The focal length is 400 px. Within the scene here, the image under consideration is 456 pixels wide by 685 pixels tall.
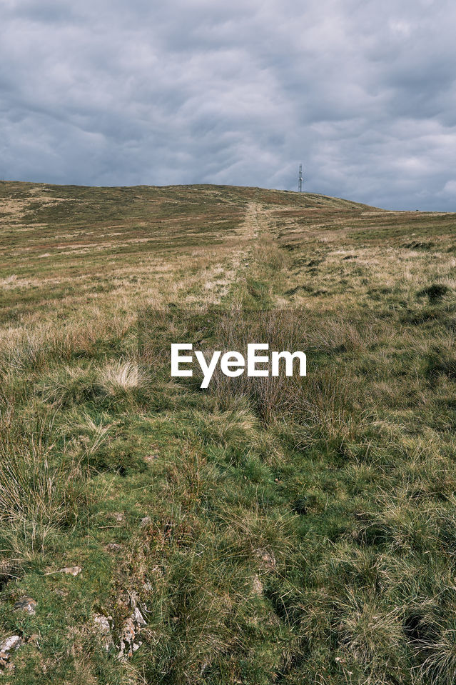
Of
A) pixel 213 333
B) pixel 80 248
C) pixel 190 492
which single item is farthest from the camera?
pixel 80 248

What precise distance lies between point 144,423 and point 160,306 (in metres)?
10.1

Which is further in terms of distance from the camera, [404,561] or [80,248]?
[80,248]

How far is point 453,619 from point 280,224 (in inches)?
2699

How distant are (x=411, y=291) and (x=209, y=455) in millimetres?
12929

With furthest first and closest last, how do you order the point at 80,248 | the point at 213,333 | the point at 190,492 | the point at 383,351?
1. the point at 80,248
2. the point at 213,333
3. the point at 383,351
4. the point at 190,492

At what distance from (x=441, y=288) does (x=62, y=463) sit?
47.1ft

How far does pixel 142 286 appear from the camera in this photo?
2189 cm

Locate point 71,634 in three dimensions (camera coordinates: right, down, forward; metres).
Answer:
(-1.19, 2.22, 2.91)

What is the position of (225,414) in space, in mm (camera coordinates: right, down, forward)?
(-38, 1228, 6658)

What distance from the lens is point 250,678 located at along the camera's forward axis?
9.68ft

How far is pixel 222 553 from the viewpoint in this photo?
392 cm

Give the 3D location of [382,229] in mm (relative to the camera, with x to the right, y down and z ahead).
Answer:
(18707, -13552, 48510)

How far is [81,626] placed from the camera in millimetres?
2991

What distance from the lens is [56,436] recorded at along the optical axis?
5.50 metres

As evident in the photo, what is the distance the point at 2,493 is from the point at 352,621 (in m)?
3.66

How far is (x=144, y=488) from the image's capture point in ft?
15.3

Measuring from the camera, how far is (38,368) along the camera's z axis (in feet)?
28.2

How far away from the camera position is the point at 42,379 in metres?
7.75

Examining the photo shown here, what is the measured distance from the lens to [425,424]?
6.47 meters

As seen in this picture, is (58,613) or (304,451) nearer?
(58,613)

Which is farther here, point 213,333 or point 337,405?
point 213,333

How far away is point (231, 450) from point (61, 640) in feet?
11.0
